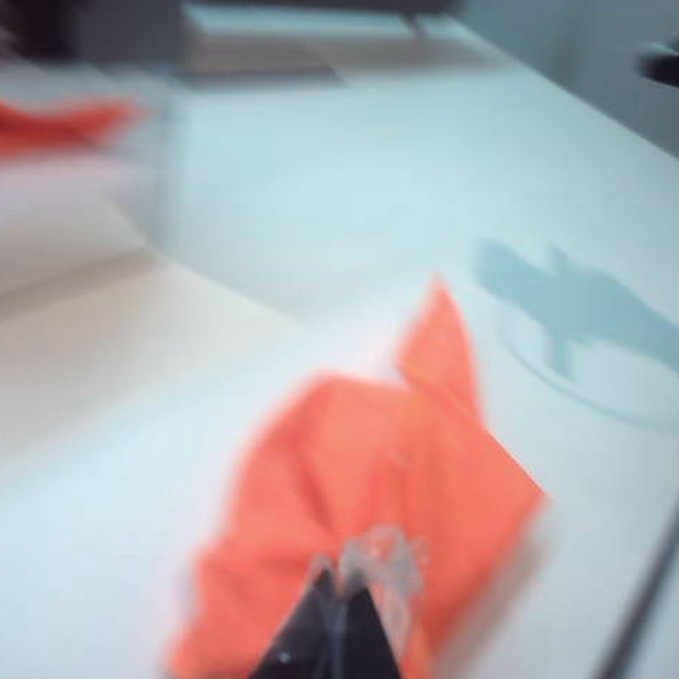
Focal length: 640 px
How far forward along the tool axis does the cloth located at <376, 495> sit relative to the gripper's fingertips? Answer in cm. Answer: 14
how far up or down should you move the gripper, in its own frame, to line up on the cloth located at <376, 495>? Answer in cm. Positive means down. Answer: 11
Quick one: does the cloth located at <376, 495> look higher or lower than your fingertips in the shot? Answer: higher
